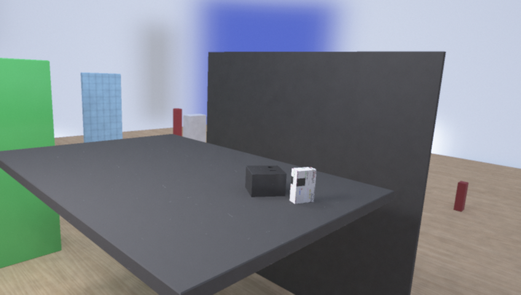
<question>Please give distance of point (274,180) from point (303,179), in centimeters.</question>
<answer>8 cm</answer>
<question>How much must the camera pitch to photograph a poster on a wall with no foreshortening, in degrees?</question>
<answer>11°</answer>
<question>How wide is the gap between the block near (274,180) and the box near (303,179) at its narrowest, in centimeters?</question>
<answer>3 cm</answer>
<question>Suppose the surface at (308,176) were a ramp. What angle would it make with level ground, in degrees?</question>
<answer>90°</answer>
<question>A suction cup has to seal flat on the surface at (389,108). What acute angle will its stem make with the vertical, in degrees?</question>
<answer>90°</answer>
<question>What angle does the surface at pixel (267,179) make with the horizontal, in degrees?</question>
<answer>90°</answer>
